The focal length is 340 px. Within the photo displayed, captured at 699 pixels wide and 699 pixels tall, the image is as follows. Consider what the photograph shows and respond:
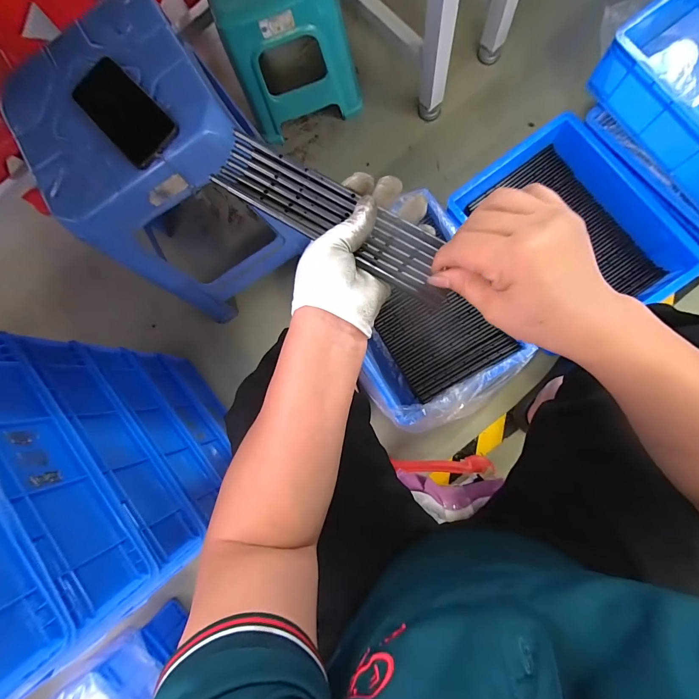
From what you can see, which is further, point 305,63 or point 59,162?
point 305,63

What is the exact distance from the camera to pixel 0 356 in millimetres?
435

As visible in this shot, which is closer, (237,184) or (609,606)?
(609,606)

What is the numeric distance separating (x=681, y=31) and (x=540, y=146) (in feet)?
1.063

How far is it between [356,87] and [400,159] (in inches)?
7.86

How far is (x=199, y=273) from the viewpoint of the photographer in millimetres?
951

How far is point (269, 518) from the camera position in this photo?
0.867 ft

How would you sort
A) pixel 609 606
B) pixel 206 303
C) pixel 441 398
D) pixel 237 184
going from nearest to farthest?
1. pixel 609 606
2. pixel 237 184
3. pixel 441 398
4. pixel 206 303

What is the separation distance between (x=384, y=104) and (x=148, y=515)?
1.012 metres

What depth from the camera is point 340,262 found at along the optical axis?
25.7 centimetres

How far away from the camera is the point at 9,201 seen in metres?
0.830

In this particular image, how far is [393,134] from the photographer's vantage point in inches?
33.27

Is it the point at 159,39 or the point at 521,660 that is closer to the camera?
the point at 521,660

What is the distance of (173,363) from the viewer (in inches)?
31.60

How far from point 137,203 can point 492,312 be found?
1.598ft

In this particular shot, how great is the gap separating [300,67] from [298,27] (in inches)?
12.62

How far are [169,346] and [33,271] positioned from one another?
43.2cm

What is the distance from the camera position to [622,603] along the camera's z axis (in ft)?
0.659

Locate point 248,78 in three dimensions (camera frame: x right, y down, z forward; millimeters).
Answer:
(-216, -583, 721)

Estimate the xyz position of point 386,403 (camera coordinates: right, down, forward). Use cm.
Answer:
(7.6, 11.2, 68.7)

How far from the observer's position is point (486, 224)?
224 millimetres

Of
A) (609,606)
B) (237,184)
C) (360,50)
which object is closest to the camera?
(609,606)

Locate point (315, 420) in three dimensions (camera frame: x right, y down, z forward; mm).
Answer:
(-27, 56, 266)
